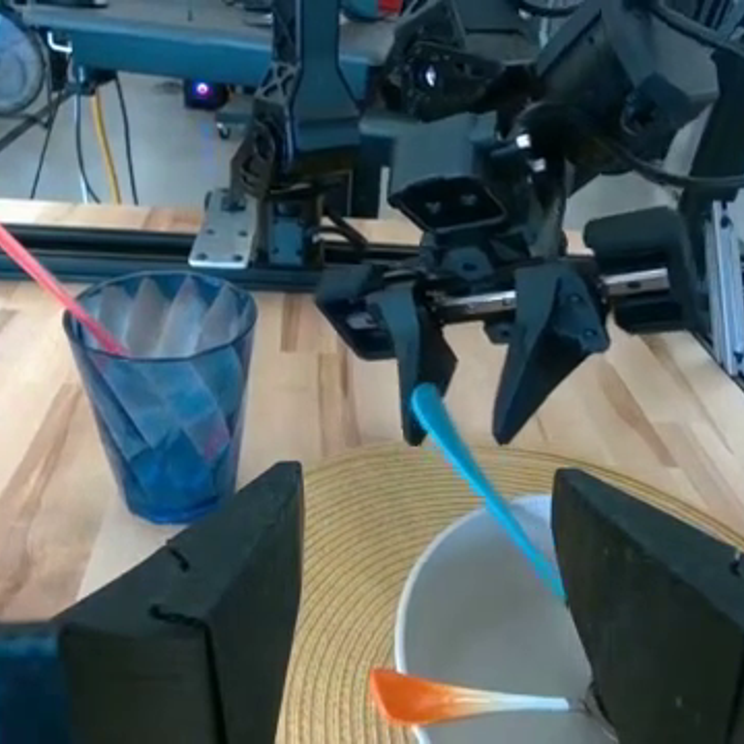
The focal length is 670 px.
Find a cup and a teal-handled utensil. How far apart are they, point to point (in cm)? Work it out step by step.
Cup: pixel (166, 391), depth ≈ 30.2 cm
Teal-handled utensil: pixel (426, 401), depth ≈ 31.0 cm
Offset across the image ≈ 11.8 cm
Depth offset = 31.0 - 30.2 = 0.8 cm
Straight-line distance = √(offset across the image² + depth offset²) = √(11.8² + 0.8²) = 11.8 cm
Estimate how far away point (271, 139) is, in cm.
50.9
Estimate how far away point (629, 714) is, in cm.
8.1
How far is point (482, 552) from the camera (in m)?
0.30
